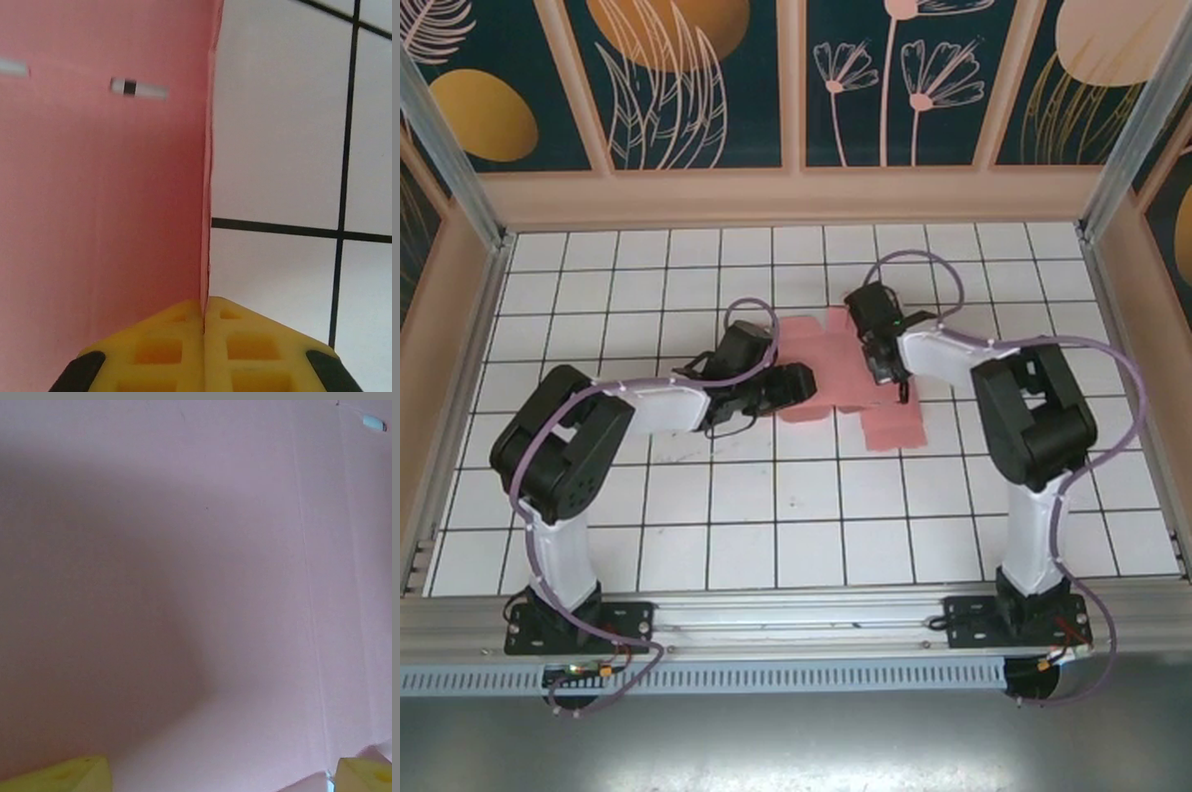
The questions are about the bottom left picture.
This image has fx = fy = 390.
Advance the TCP 10 cm along its approach direction: would it remain short of the flat card at (149,593)?
A. Yes B. No
Answer: B.
On which side, left or right, of the fingers is the flat card at (149,593)?
A. left B. right
Answer: A.
